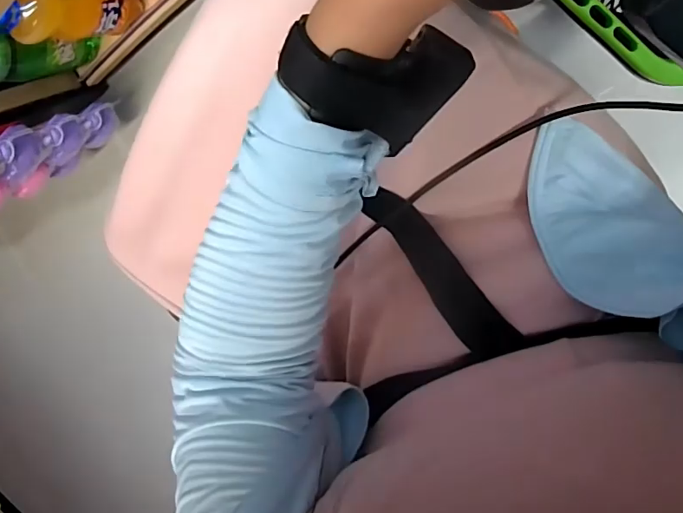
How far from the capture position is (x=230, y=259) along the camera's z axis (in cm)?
27.7

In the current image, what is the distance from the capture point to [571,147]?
35.1 cm

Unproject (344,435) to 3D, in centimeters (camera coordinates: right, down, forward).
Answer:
(-0.1, 13.4, 38.1)

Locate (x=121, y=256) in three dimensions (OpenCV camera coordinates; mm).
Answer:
(-267, 8, 607)

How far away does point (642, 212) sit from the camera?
345mm

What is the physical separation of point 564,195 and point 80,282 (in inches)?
59.01

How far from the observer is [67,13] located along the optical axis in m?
0.67

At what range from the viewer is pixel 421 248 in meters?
0.40

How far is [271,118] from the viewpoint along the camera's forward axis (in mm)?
238

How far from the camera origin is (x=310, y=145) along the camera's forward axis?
23.2cm

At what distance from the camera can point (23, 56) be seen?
758 mm

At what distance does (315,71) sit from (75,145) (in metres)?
0.84

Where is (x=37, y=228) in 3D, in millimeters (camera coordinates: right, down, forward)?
(-885, -44, 1358)

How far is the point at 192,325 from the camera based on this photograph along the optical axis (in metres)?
0.29
